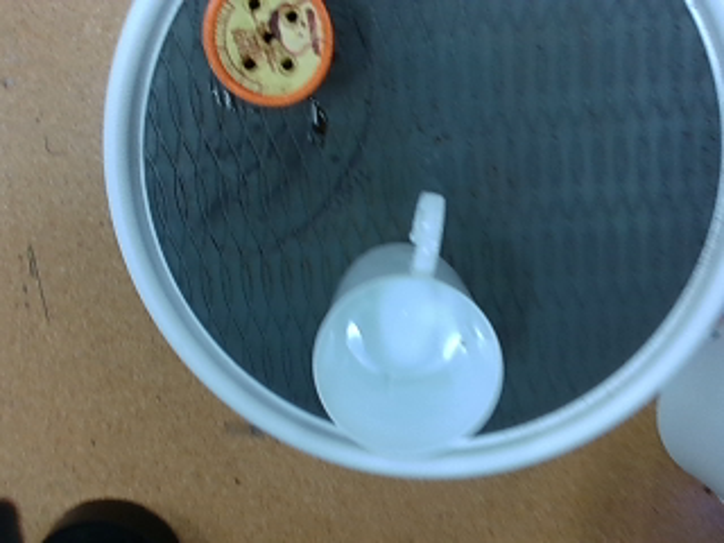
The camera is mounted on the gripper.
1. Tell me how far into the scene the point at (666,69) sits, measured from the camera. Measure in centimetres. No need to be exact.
Approximately 31 centimetres.
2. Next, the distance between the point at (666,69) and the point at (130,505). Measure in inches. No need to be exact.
Somewhere around 20 inches.
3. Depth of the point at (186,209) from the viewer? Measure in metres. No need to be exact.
Around 0.33 metres.
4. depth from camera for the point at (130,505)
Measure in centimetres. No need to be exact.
57 centimetres, roughly.
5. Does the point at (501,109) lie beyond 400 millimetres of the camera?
no
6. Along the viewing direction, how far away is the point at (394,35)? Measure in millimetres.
Looks like 313 millimetres.
